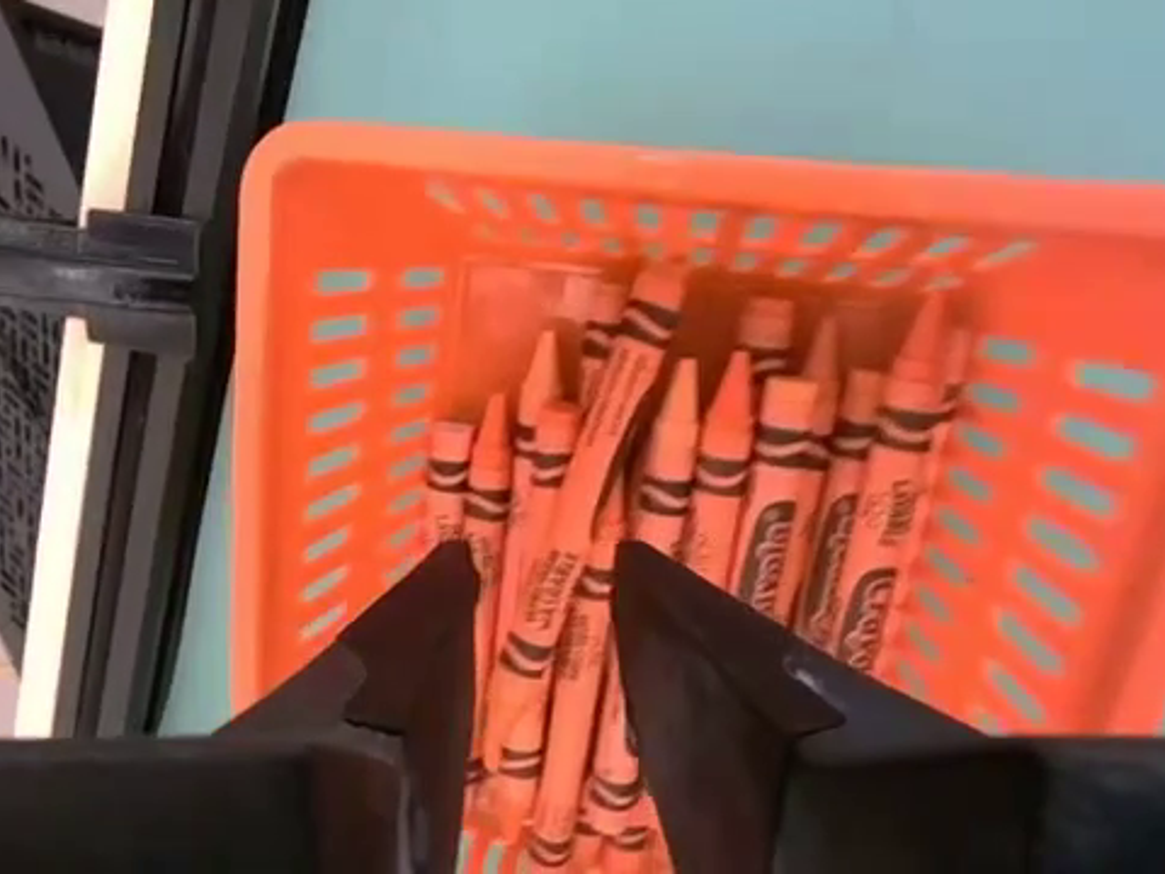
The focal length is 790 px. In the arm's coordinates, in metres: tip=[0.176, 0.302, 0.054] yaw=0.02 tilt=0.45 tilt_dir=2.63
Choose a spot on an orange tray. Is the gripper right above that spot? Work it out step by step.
Orange tray: pixel (355, 343)
Spot straight below the gripper: (599, 530)
Gap right in the picture ≈ -0.034 m
Gap up in the picture ≈ 0.033 m
Picture right, in the arm's axes = (cos(yaw), sin(yaw)) = (cos(0.02), sin(0.02)) = (1.000, 0.020)
Picture up, in the arm's axes = (-sin(yaw), cos(yaw)) = (-0.020, 1.000)
Move = gap right * picture right + gap up * picture up = -0.034 * (1.000, 0.020) + 0.033 * (-0.020, 1.000) = (-0.035, 0.032) m
Target = tip + move = (0.176, 0.302) + (-0.035, 0.032) = (0.141, 0.334) m
Length of the move = sqrt((-0.035)^2 + 0.032^2) = 0.047 m
Lined up (within 0.02 m)? 0.047 >= 0.02, so no
